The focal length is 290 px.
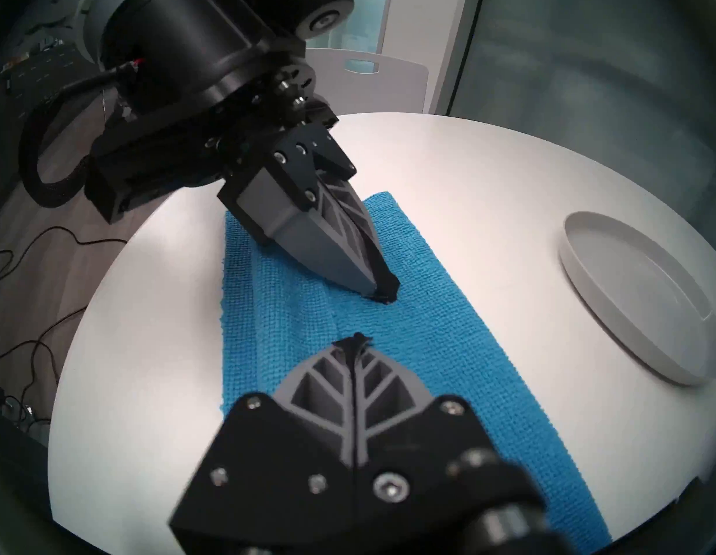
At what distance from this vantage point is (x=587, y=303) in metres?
0.172

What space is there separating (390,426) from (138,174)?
0.100 m

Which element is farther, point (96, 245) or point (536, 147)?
point (96, 245)

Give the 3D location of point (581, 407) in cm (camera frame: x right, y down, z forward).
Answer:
(10.9, 6.4, 12.2)

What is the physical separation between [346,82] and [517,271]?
873 mm

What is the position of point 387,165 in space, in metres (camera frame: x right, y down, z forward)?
(0.031, -0.116, 0.287)

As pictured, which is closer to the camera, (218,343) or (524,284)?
(218,343)

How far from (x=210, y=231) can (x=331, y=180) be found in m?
0.087

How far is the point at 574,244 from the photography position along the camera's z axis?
0.223 meters

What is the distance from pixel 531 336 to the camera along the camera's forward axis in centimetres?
15.0

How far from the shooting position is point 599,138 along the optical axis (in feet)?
2.154

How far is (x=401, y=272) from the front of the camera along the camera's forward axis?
16.0 centimetres

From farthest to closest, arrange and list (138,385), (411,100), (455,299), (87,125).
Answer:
(87,125), (411,100), (455,299), (138,385)

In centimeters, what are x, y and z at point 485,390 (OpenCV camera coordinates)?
(5.2, 4.6, 11.3)

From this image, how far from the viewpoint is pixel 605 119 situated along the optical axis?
620mm

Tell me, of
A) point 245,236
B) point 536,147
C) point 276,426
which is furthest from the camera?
point 536,147

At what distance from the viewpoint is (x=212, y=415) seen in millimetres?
98

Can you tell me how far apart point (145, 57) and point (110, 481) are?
0.145 metres

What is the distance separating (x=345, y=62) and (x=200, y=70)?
92.2cm

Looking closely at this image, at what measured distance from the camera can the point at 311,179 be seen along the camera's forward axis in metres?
0.109

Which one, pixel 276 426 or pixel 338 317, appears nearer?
pixel 276 426

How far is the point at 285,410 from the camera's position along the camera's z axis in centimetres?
7.1

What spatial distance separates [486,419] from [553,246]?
184mm
